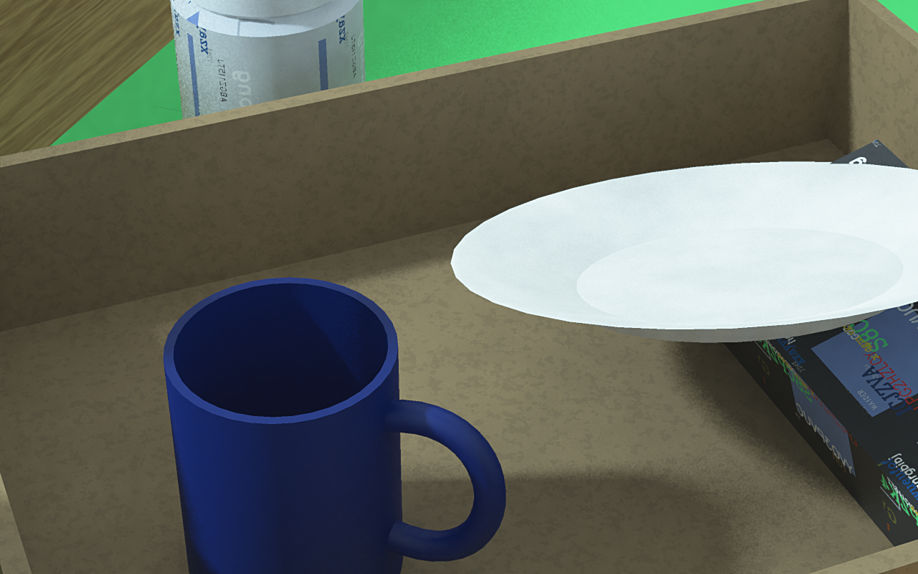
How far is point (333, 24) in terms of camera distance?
2.429 ft

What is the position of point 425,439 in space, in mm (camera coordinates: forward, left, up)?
(660, 12, -54)

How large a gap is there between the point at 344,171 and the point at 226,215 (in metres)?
0.049

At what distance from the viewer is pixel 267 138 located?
70.7cm

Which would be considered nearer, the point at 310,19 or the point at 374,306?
the point at 374,306

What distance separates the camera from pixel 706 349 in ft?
2.301

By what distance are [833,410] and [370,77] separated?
1.093 feet

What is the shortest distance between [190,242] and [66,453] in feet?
0.348

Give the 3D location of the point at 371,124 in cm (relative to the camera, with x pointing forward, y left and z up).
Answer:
(72.2, 3.4, 6.3)

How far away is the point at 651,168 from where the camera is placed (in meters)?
0.791

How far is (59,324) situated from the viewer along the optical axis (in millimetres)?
713

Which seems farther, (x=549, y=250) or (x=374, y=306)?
(x=549, y=250)

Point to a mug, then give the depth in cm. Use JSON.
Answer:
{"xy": [311, 462], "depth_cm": 54.3}

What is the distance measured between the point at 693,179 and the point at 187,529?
0.243 metres

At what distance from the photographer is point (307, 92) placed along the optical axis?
0.749 meters

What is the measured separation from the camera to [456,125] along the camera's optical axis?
73.8 centimetres

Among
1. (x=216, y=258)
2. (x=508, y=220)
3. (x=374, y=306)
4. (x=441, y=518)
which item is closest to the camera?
(x=374, y=306)

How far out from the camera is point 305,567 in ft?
1.863
